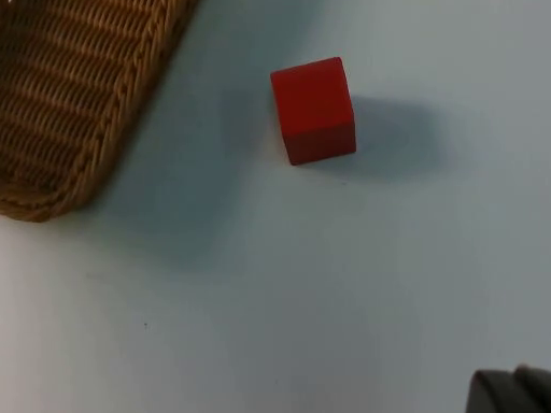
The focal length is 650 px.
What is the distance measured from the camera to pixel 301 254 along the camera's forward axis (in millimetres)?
448

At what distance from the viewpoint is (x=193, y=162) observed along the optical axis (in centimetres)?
48.5

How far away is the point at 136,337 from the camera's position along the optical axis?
0.44 meters

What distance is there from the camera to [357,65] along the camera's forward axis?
19.50 inches

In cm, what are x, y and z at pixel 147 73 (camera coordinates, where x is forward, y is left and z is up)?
(45.4, 8.7, 9.1)

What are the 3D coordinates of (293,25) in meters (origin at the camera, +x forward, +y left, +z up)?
(0.516, -0.014, 0.140)

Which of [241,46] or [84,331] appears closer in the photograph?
[84,331]

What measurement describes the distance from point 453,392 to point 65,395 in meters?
0.25

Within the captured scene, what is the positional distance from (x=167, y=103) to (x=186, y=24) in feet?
0.23

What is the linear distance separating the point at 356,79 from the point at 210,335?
21.5cm

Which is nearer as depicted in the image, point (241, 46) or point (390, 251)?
point (390, 251)

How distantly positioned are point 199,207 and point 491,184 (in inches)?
7.94

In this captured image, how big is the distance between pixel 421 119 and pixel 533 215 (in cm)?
10.1

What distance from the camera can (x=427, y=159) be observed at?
46.1cm

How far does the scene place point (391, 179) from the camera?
45.9 cm

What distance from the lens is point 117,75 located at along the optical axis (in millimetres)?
512

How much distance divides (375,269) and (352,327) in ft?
0.14

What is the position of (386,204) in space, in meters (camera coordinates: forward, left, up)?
(0.453, -0.077, 0.001)

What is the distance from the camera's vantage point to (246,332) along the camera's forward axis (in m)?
0.43

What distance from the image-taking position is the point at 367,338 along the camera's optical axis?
42.2cm

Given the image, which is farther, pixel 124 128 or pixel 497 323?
pixel 124 128
